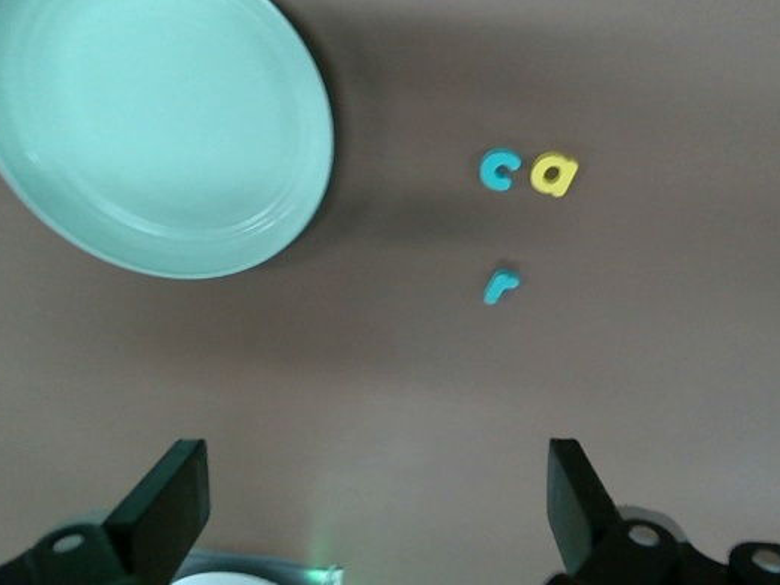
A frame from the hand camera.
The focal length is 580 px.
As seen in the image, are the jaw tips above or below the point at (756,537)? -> above
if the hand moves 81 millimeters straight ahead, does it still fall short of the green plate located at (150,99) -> yes
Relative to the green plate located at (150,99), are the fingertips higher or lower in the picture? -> lower
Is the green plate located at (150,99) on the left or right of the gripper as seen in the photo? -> left
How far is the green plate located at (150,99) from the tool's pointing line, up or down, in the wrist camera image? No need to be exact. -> 124 millimeters up
